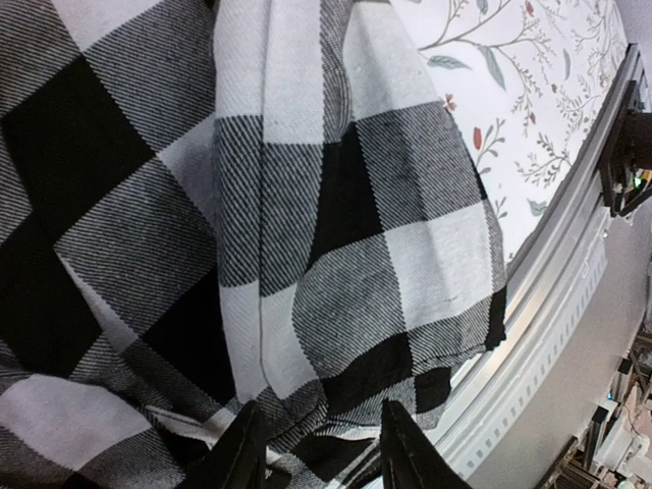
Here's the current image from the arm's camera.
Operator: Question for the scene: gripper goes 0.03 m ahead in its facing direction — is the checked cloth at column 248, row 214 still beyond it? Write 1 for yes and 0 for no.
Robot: 0
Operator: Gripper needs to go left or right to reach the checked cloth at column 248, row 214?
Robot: Left
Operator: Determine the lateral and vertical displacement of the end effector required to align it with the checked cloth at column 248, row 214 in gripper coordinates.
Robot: Left: 0.017 m, up: 0.059 m
